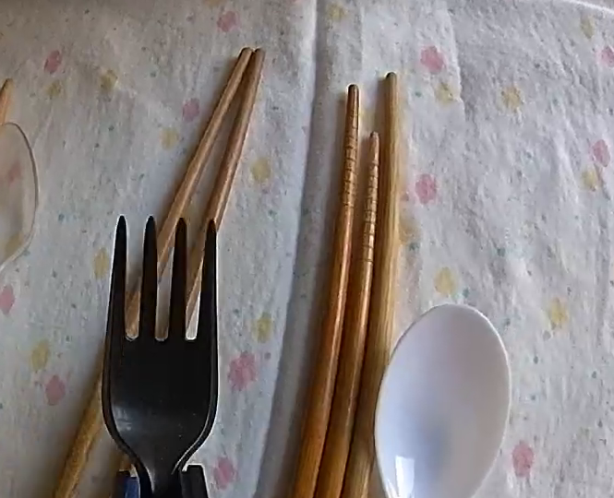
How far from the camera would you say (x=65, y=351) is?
165 mm

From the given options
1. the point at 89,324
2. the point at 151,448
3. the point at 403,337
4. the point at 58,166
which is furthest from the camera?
the point at 58,166

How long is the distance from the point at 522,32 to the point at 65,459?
0.219m

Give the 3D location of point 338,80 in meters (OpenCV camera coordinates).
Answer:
(0.013, -0.057, 0.187)

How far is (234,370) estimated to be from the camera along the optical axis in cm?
16.1

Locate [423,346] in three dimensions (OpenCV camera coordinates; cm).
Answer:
(3.2, 2.5, 14.9)

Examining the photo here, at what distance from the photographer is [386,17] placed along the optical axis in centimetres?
19.8

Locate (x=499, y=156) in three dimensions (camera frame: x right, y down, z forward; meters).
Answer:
(0.064, -0.032, 0.178)

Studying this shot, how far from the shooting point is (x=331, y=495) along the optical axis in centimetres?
14.3

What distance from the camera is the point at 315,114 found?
18.5 centimetres

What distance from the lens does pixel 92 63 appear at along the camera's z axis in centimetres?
20.1

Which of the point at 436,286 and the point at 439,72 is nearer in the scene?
the point at 436,286

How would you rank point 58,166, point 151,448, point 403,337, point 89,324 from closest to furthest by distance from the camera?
point 151,448 < point 403,337 < point 89,324 < point 58,166

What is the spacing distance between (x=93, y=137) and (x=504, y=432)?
0.534 feet

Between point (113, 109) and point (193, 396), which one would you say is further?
point (113, 109)

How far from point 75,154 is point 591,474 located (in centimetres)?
19.8

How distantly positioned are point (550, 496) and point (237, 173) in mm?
137

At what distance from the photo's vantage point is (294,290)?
16.7 centimetres

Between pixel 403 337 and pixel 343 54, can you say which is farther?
pixel 343 54

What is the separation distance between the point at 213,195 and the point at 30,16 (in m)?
0.130

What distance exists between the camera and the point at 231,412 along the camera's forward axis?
0.515 ft

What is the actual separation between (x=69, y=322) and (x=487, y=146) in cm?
14.7

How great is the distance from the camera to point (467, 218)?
172 millimetres
